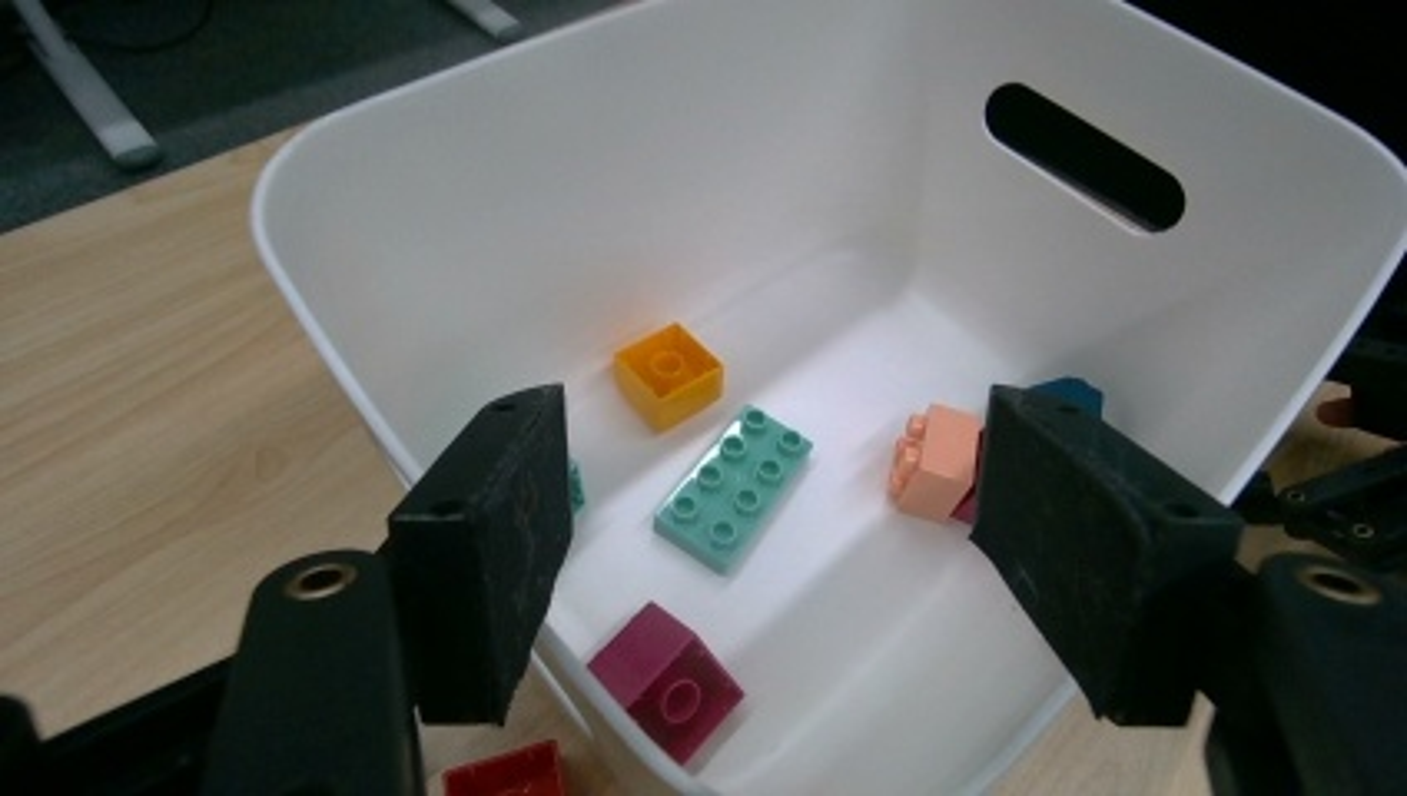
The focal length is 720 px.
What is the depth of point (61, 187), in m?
1.17
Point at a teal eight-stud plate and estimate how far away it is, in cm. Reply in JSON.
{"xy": [735, 485], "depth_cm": 26.3}
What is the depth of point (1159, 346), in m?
0.27
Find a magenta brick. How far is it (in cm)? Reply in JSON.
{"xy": [668, 674], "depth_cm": 20.8}
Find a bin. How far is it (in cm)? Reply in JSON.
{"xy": [499, 213], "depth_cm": 20.8}
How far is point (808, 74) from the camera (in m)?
0.27
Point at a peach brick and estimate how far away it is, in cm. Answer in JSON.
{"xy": [937, 459], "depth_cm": 25.8}
